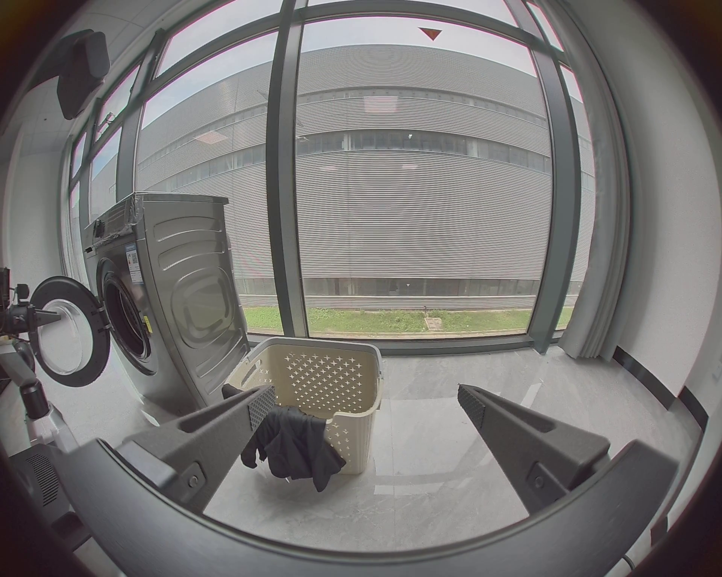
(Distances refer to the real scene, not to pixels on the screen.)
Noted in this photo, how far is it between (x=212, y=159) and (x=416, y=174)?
1.117m

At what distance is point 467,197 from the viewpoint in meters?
0.819

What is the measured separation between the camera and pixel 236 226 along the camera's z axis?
36.25 inches

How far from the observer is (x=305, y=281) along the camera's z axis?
1.002 metres

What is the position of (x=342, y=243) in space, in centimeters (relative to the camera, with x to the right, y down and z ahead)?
(-8.6, -21.7, 92.8)

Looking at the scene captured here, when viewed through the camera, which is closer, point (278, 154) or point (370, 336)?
point (278, 154)

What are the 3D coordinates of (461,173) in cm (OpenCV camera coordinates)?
(47.7, -54.6, 78.3)

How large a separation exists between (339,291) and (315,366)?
0.468 metres

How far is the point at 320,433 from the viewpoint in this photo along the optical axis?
13.61 inches

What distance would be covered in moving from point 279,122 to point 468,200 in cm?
93.4

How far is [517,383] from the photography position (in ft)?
2.446

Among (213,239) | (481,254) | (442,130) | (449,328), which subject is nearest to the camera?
(213,239)

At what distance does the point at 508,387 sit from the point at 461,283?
22.87 inches

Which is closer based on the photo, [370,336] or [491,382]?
[491,382]

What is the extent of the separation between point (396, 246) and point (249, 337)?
102.6 centimetres

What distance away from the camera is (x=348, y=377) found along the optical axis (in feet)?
1.993

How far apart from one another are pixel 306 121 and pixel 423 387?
1359mm

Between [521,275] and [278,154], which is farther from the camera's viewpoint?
[521,275]

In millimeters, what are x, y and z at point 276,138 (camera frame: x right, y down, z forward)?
(-358, -636, 663)

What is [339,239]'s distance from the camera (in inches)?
36.33

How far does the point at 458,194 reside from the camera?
2.681ft

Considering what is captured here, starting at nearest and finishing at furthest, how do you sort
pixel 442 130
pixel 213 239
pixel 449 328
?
1. pixel 213 239
2. pixel 442 130
3. pixel 449 328

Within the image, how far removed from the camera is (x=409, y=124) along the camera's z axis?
0.718 meters
